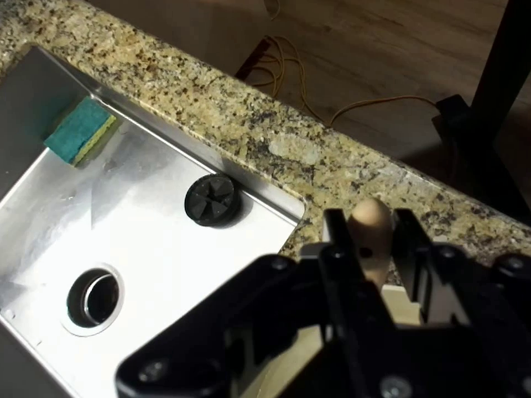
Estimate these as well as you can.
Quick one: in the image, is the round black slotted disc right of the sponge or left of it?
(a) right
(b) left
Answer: (a) right
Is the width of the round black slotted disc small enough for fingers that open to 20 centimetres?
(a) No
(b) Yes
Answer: (b) Yes
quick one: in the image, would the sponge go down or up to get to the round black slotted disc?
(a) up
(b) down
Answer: (b) down
